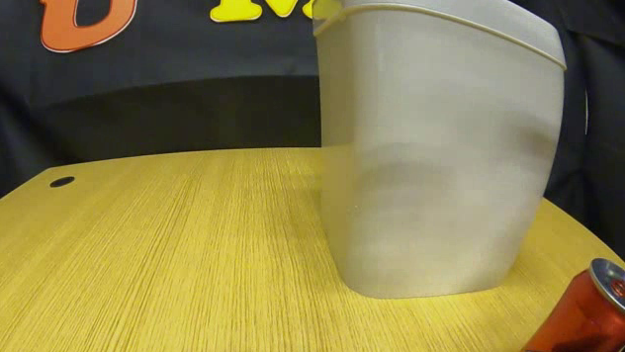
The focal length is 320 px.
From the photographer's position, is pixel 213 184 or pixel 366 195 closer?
pixel 366 195

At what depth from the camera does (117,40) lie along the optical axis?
0.51 metres

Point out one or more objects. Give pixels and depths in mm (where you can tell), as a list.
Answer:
- can [582,320]
- bin [439,136]: 175 mm
- wooden desktop [112,284]: 210 mm

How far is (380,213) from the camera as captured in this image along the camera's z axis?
0.636 ft

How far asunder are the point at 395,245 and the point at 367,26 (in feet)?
0.51

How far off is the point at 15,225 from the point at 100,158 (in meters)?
0.31

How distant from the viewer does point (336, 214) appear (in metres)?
0.26

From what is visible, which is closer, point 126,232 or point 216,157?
point 126,232

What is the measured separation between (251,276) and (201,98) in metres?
0.46

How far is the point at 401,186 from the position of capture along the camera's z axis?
7.33 inches

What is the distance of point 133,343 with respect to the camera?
6.09 inches

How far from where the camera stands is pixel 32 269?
0.688 ft

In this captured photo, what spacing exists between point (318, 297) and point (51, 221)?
0.36 metres

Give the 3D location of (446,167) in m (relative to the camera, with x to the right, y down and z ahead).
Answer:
(0.081, -0.010, 0.182)

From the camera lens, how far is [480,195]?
192mm

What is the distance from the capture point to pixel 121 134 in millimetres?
566

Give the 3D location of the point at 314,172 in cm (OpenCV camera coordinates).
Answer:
(0.4, -0.7, 50.6)
